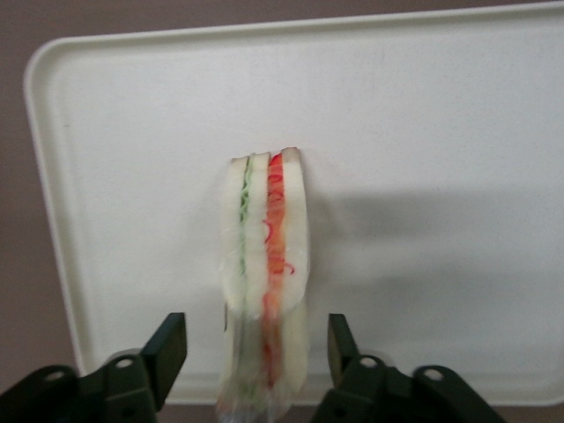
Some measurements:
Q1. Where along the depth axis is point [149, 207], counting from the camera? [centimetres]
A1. Its depth is about 24.4 centimetres.

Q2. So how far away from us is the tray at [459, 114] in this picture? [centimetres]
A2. Somewhere near 21.9 centimetres.

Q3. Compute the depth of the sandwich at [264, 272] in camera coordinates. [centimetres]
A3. Maybe 17.8 centimetres.

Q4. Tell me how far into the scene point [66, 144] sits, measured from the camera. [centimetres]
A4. Somewhere near 23.8 centimetres.

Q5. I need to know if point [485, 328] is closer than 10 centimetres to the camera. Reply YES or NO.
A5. NO

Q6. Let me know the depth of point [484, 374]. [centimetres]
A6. 25.5 centimetres.

